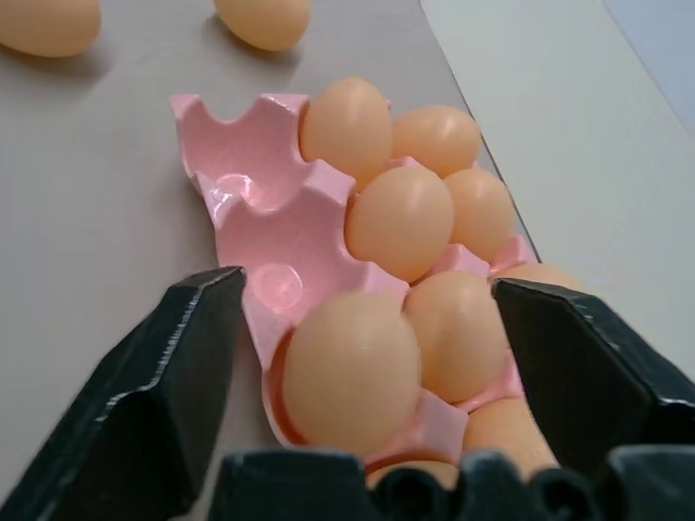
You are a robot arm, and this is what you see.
[INFO] the egg near (352, 369) or the pink carton near (256, 255) in front: the egg
[INFO] pixel (504, 271) distance to camera: 18 centimetres
[INFO] pixel (422, 418) depth from viewpoint: 13 centimetres
[INFO] pixel (25, 46) z-depth: 15 centimetres
